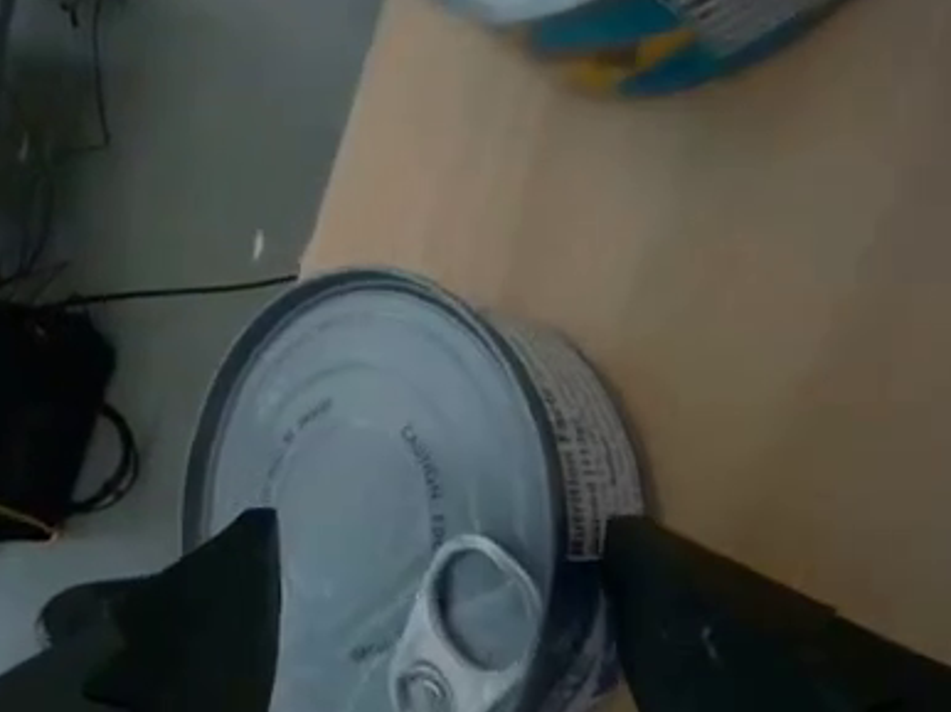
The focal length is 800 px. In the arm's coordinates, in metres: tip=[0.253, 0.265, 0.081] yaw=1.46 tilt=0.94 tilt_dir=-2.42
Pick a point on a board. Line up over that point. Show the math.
Board: pixel (870, 338)
Spot straight below the gripper: (458, 557)
Offset right in the picture ~ 0.045 m
Offset up in the picture ~ 0.028 m
Picture right, in the arm's axes = (cos(yaw), sin(yaw)) = (cos(1.46), sin(1.46)) = (0.111, 0.994)
Picture up, in the arm's axes = (-sin(yaw), cos(yaw)) = (-0.994, 0.111)
Move = offset right * picture right + offset up * picture up = 0.045 * (0.111, 0.994) + 0.028 * (-0.994, 0.111) = (-0.023, 0.048) m
Target = tip + move = (0.253, 0.265) + (-0.023, 0.048) = (0.230, 0.313) m
Length of the move = sqrt((-0.023)**2 + 0.048**2) = 0.053 m
Lined up already (within 0.02 m)? 0.053 >= 0.02, so no
